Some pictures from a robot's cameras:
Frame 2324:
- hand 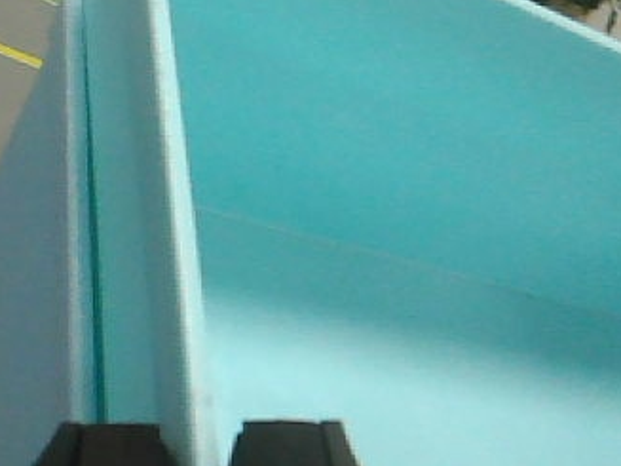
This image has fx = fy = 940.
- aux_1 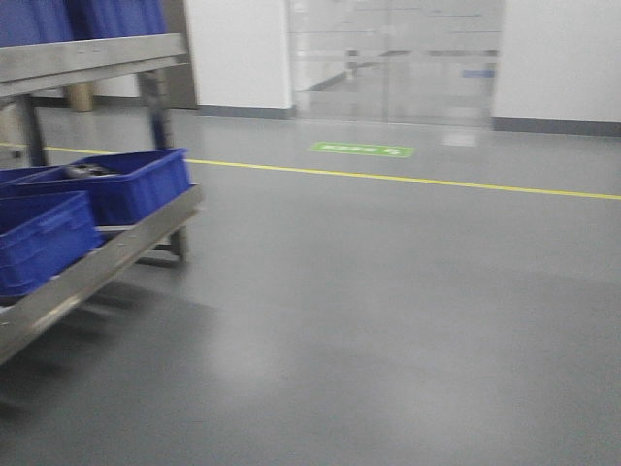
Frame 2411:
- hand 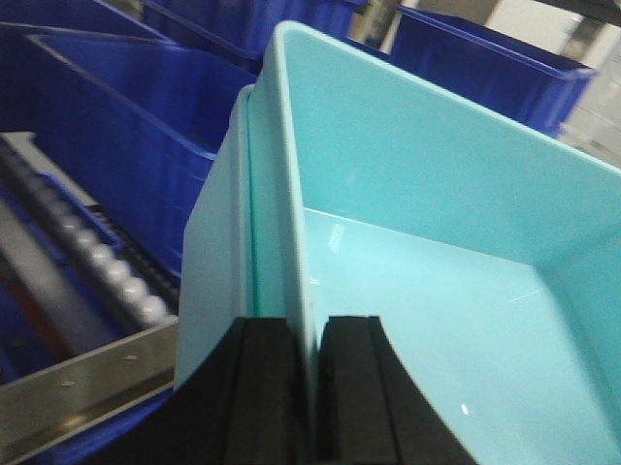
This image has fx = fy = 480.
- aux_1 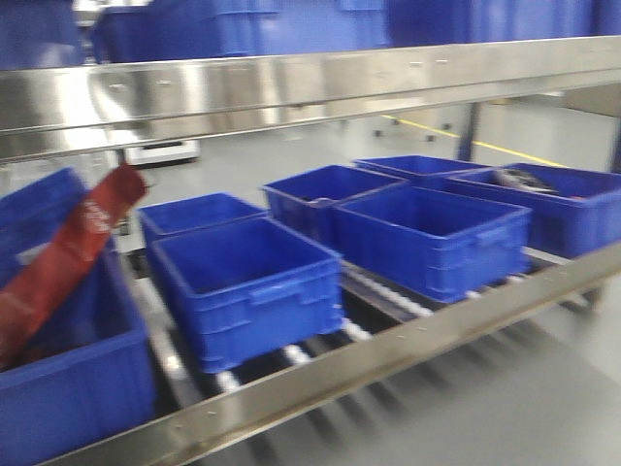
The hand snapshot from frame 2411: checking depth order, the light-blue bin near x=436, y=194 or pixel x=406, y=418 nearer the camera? pixel x=406, y=418
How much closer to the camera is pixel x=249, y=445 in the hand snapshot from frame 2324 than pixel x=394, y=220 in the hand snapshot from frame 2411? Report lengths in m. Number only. 0.178
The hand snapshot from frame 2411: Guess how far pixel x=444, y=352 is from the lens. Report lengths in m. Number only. 0.255
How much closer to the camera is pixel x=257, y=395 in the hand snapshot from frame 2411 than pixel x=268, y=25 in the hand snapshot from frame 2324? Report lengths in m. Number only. 0.155
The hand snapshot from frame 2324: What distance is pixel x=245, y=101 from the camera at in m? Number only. 0.240
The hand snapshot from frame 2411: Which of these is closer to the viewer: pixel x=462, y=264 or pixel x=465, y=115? pixel x=465, y=115
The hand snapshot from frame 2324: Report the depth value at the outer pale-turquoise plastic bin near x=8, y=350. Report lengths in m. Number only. 0.175
